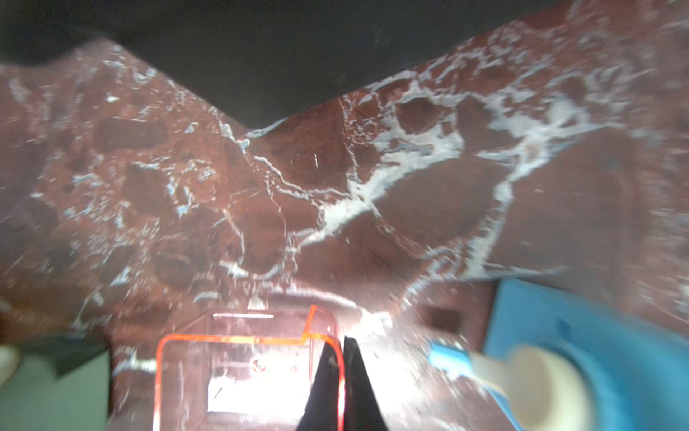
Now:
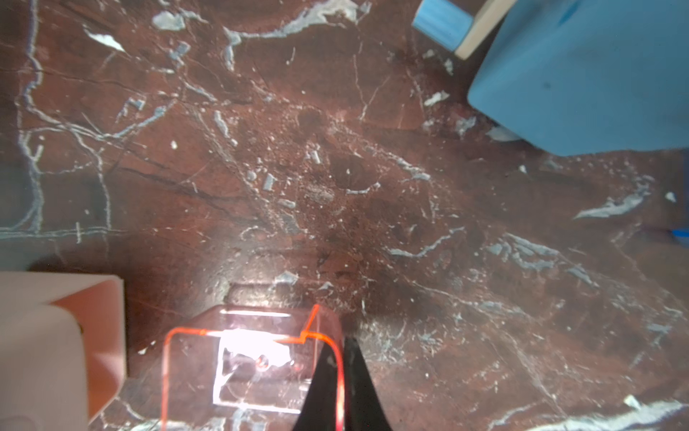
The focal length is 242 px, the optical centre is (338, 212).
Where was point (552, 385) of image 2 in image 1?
out of view
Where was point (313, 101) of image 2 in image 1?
hidden
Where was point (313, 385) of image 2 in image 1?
on the gripper
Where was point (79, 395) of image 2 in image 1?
out of view
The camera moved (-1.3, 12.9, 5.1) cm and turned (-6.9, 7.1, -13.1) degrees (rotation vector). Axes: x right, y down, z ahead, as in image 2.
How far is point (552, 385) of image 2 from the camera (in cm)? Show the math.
In image 1: out of view, so can't triangulate
Depth by eye ≈ 12.5 cm
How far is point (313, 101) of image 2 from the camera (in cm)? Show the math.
In image 1: hidden, so can't triangulate
Depth by eye ≈ 10.7 cm
